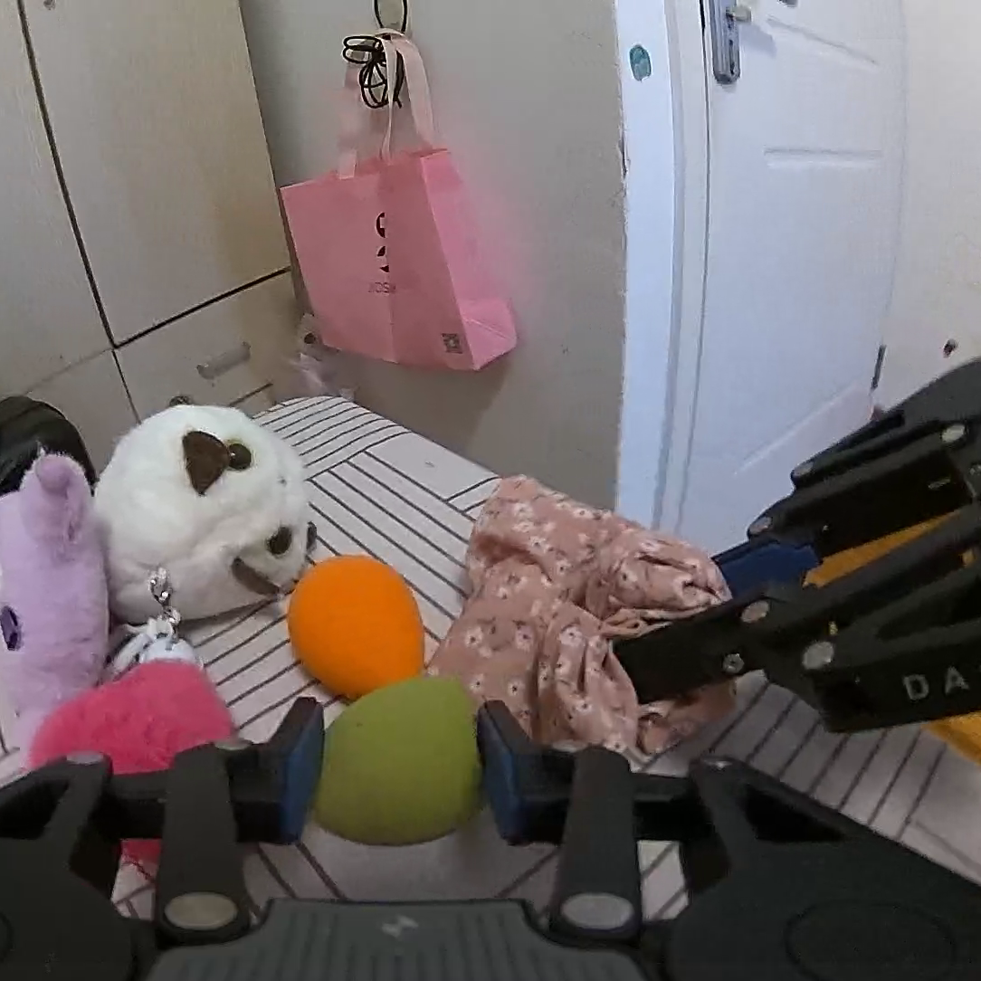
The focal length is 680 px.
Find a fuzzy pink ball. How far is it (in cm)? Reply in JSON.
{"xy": [137, 716], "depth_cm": 16.5}
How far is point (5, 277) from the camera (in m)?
0.758
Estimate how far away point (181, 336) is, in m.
1.002
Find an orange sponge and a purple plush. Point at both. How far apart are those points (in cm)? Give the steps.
Orange sponge: pixel (358, 625), depth ~ 19.1 cm
Purple plush: pixel (45, 580), depth ~ 18.3 cm
Offset across the image ~ 9.5 cm
Depth offset = 19.1 - 18.3 = 0.8 cm
Straight-line distance = sqrt(offset across the image**2 + depth offset**2) = sqrt(9.5**2 + 0.8**2) = 9.5 cm
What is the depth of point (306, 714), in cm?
14.2
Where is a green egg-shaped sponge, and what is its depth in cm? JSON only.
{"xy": [390, 788], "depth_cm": 14.2}
